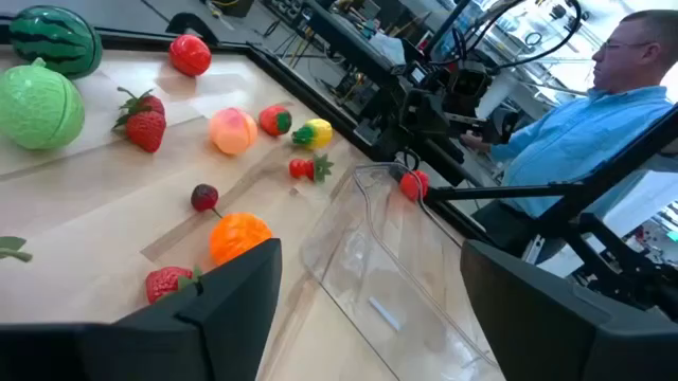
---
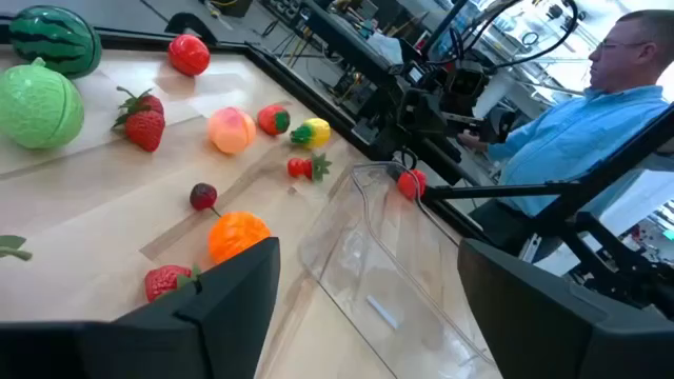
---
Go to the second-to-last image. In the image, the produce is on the left.
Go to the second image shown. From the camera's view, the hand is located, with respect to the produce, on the right.
